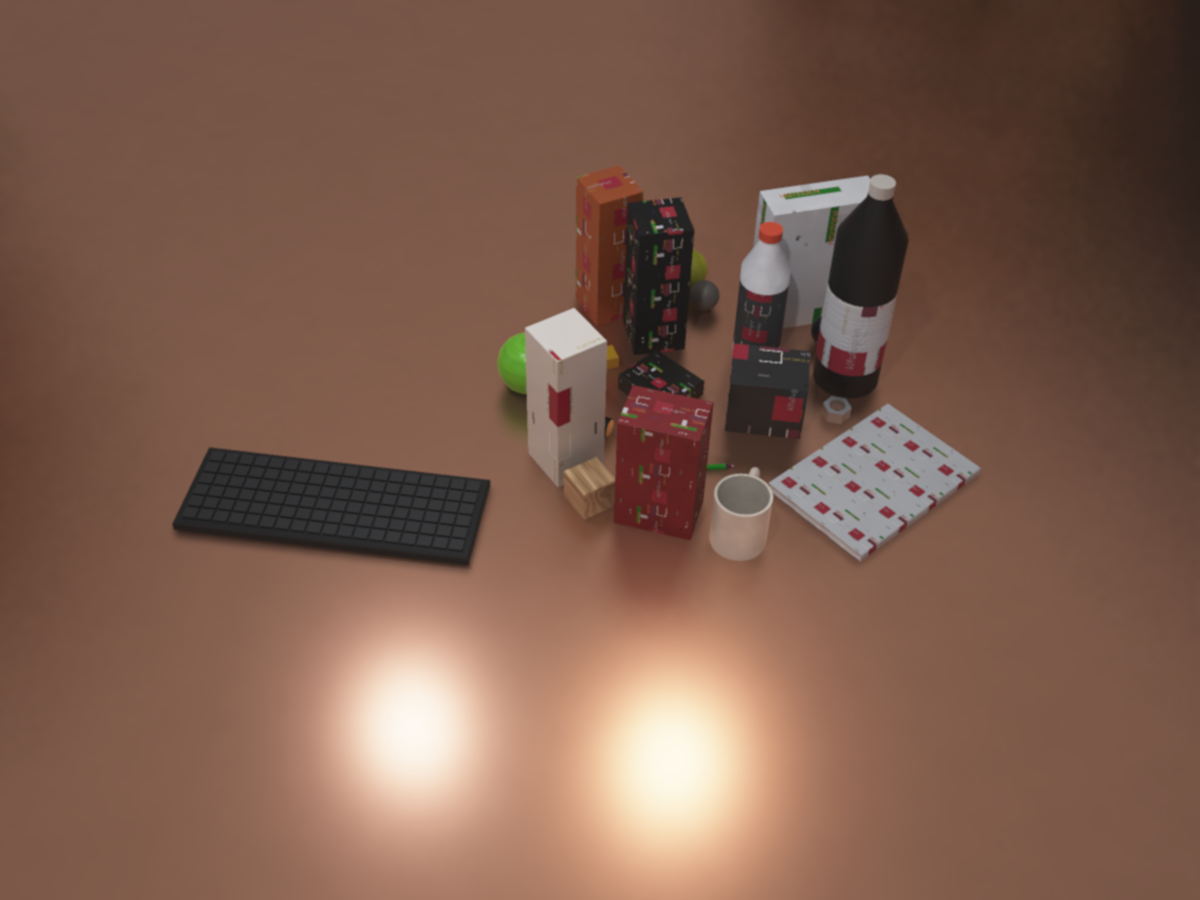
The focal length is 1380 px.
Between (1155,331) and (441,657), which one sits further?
(1155,331)

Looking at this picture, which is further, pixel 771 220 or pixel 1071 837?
pixel 771 220

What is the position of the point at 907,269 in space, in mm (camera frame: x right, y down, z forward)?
(451, -265, 2028)

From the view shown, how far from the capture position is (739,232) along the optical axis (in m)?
2.08

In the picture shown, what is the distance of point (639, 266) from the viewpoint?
5.827 ft

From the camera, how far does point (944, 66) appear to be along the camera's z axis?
2438mm

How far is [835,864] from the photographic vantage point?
1359 mm

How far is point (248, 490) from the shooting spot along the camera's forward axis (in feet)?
5.49

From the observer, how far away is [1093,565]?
1635 millimetres

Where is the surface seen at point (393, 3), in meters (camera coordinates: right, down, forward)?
(-0.383, -0.828, 2.564)

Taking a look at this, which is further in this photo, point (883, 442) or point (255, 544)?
point (883, 442)

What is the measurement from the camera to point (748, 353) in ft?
5.78

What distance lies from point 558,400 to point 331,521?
307 mm

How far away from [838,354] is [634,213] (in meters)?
0.32

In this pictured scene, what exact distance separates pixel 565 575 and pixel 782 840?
403mm

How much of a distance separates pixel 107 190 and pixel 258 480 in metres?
0.71

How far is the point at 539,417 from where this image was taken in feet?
5.48

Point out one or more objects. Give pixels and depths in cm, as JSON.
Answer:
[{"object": "box", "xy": [661, 376], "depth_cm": 181.6}, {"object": "book", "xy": [873, 481], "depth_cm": 171.0}]
